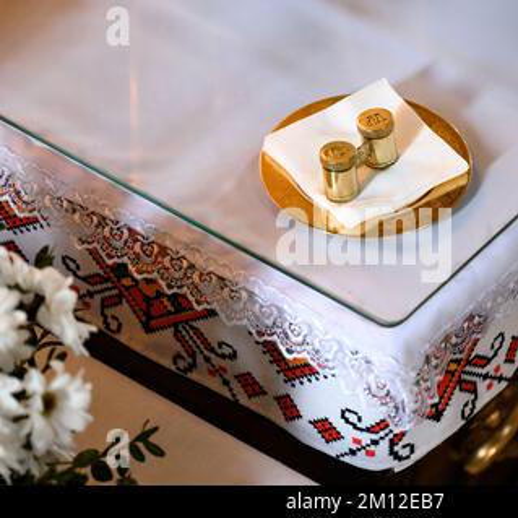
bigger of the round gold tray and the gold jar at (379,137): The round gold tray
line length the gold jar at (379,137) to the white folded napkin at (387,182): 0.04 m
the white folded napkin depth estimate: 1.58 m
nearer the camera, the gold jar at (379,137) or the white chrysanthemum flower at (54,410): The white chrysanthemum flower
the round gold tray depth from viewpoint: 1.55 m
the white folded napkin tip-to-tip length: 0.18 m
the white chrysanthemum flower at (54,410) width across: 0.07 m
